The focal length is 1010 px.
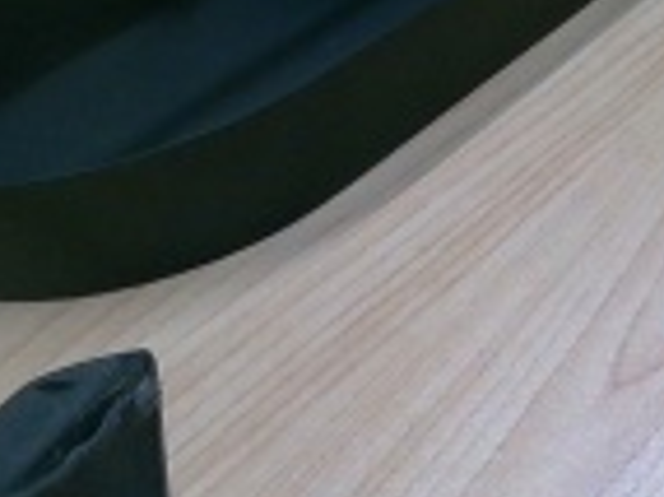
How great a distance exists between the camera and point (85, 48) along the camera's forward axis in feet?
1.181

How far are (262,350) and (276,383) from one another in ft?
0.037

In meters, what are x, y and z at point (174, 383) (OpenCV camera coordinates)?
(-0.031, 0.028, 0.208)

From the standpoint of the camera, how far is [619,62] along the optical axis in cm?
27.2

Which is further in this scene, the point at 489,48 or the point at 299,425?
the point at 489,48

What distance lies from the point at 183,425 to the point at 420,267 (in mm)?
61

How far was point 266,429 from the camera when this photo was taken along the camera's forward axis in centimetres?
19.0

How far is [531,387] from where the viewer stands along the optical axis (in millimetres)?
181

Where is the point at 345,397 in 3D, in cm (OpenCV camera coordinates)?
(0.3, 2.8, 19.1)

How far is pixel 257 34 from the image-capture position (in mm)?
339

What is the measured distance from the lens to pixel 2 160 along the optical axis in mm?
308

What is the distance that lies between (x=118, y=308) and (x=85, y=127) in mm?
95

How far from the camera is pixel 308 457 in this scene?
181mm

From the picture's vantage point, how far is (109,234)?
0.760 ft

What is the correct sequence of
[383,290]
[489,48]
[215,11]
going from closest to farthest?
1. [383,290]
2. [489,48]
3. [215,11]

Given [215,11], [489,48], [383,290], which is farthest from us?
[215,11]

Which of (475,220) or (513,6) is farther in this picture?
(513,6)

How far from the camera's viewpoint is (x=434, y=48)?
10.25 inches

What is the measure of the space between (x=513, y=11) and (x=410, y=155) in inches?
2.18

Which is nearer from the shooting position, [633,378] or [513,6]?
[633,378]

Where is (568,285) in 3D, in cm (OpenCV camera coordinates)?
(4.8, 0.8, 20.2)

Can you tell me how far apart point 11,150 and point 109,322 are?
4.00 inches
